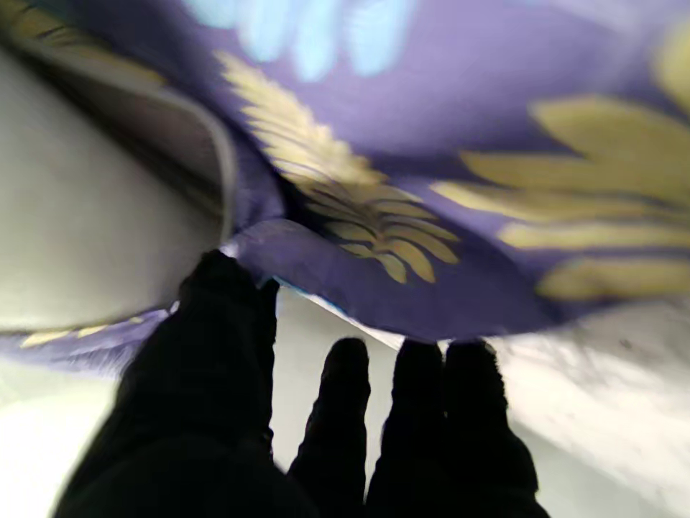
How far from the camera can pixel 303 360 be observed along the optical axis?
583 mm

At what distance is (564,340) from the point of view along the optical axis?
0.15 metres

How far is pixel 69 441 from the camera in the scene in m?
0.57

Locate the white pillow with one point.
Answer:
(3, 215)

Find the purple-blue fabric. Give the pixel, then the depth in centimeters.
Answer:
(435, 144), 8.6 centimeters

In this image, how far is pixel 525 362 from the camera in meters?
0.20

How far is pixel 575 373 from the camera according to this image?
0.17 meters

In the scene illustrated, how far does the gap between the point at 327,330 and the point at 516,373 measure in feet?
1.29

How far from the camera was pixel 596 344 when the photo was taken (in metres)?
0.14

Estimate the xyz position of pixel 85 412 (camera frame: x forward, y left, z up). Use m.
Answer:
(0.584, 0.417, -0.246)

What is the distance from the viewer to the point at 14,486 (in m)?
0.56

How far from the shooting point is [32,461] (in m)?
0.57

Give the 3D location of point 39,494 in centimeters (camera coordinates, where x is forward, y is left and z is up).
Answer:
(55.5, 47.7, -36.8)
